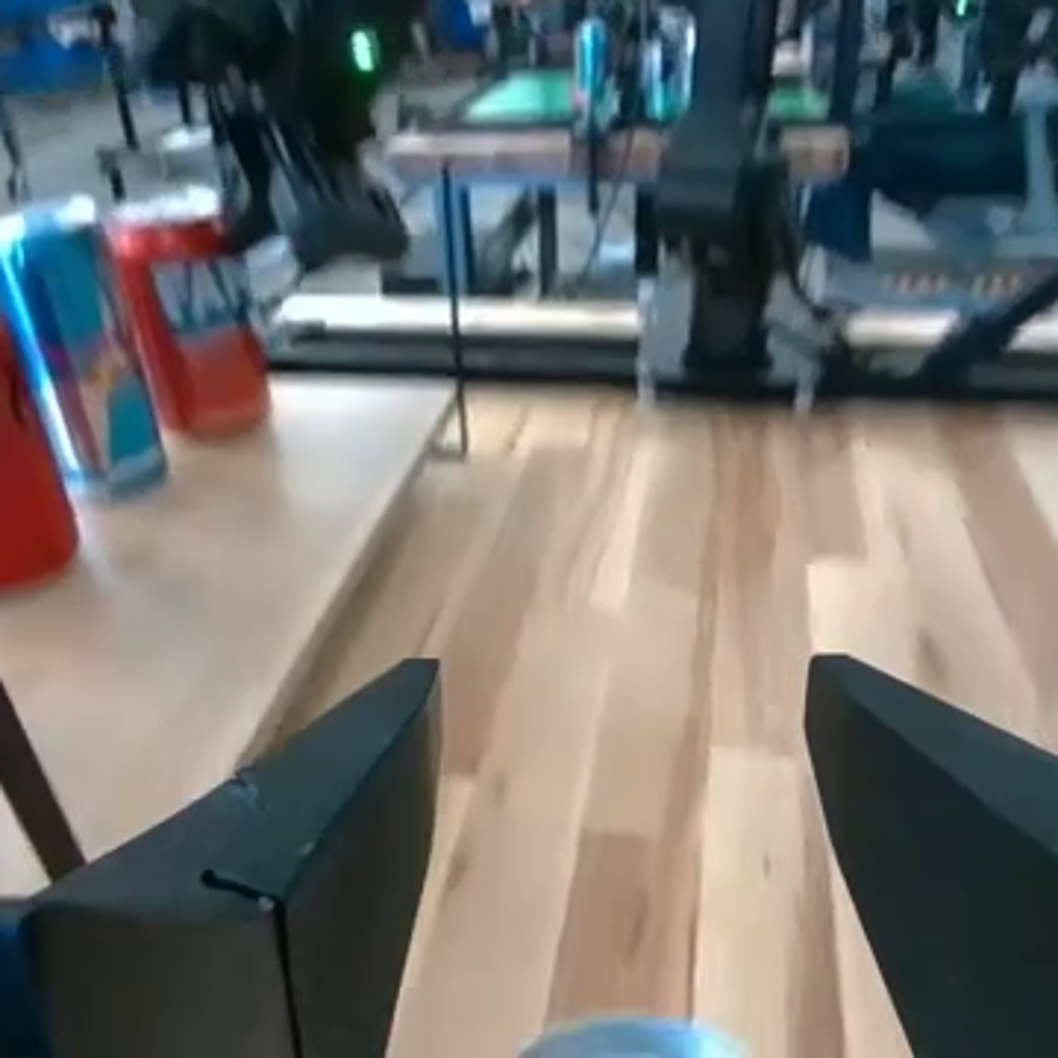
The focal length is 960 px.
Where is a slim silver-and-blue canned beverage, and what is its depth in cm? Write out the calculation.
Position in the image: (48, 268)
Endpoints: (32, 206), (112, 495)
Size in the image = √((112 - 32)² + (495 - 206)²) = 300 px
True size ≈ 13.7 cm
Depth = focal length · true size / size in the image = 960 · 13.7 / 300 = 43.8 cm
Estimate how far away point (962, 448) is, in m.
0.593
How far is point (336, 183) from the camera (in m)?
0.395
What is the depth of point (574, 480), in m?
0.576
